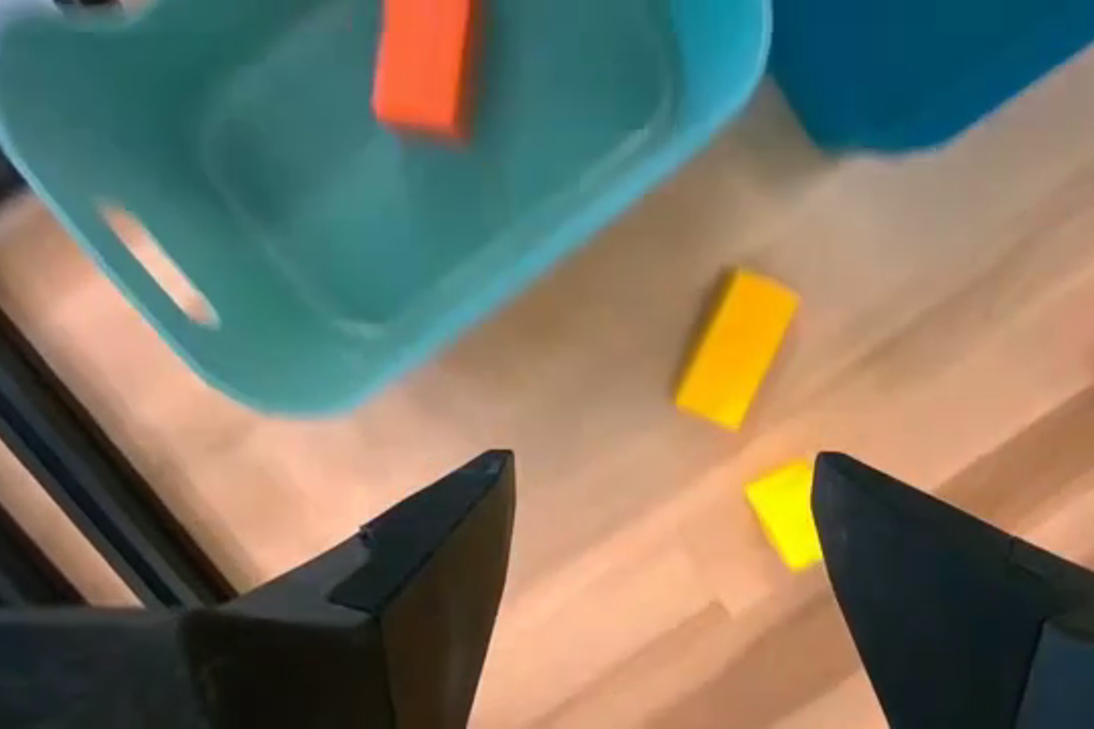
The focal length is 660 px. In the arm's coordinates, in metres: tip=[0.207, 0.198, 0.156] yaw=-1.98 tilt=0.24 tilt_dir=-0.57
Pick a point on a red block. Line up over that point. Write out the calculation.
Red block: at (424, 59)
Going straight down, the gripper lands at: (627, 371)
Gap right in the picture ~ -0.072 m
Gap up in the picture ~ 0.113 m
Picture right, in the arm's axes = (cos(yaw), sin(yaw)) = (cos(-1.98), sin(-1.98)) = (-0.398, -0.917)
Picture up, in the arm's axes = (-sin(yaw), cos(yaw)) = (0.917, -0.398)
Move = gap right * picture right + gap up * picture up = -0.072 * (-0.398, -0.917) + 0.113 * (0.917, -0.398) = (0.132, 0.021) m
Goal = tip + move = (0.207, 0.198) + (0.132, 0.021) = (0.339, 0.219) m
Distance to move = sqrt(0.132**2 + 0.021**2) = 0.134 m
Already lined up (within 0.02 m)? 0.134 >= 0.02, so no
